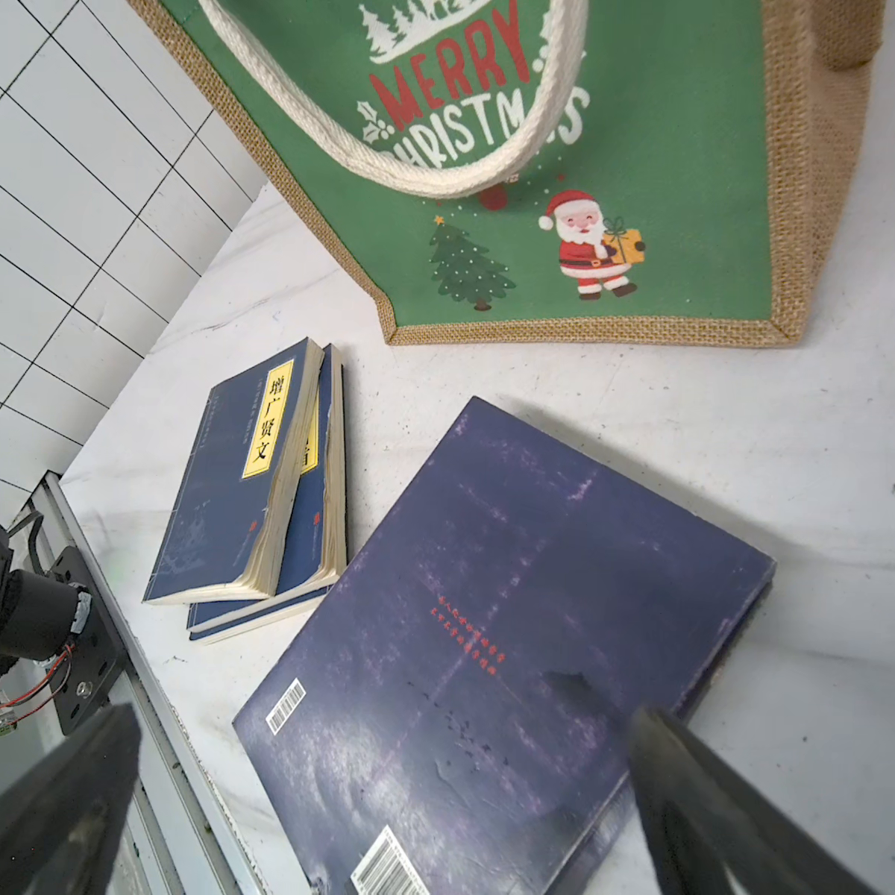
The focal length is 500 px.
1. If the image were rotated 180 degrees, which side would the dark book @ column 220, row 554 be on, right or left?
Right
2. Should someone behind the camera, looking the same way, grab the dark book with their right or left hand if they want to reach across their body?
Right
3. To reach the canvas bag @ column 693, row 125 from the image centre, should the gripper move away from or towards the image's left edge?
Away from
